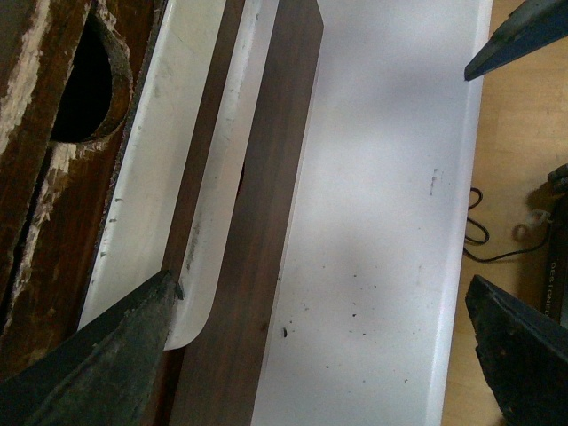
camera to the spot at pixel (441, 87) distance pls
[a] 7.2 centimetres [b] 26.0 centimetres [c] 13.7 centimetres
b

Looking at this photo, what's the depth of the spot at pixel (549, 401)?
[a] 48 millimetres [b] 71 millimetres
b

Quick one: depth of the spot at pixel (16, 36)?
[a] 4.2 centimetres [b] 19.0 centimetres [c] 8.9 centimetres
c

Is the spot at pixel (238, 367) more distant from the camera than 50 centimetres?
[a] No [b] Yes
a

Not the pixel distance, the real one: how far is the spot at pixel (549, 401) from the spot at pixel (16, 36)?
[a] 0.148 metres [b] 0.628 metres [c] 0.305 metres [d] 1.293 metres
a

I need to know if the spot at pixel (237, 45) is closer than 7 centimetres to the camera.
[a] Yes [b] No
b

